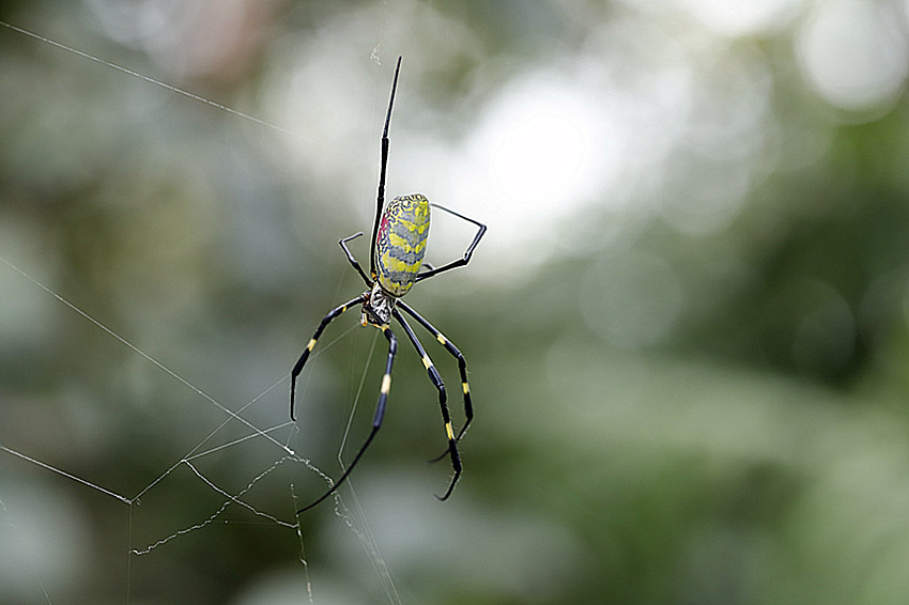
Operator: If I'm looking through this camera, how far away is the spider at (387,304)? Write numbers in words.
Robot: twenty-two centimetres
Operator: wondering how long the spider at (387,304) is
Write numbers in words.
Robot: nine centimetres
